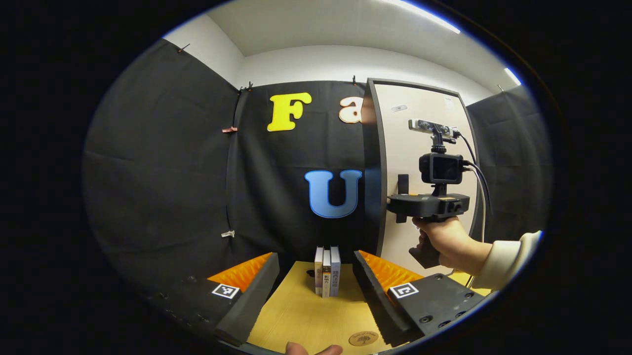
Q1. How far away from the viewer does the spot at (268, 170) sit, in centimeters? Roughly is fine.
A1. ~87 centimeters

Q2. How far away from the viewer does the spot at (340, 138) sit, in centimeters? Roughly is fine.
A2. ~85 centimeters

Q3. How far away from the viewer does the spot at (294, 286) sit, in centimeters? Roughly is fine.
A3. ~59 centimeters

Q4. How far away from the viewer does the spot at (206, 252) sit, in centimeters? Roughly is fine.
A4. ~58 centimeters

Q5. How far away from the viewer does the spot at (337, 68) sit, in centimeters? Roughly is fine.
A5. ~89 centimeters

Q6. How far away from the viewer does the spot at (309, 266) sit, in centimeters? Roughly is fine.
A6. ~81 centimeters

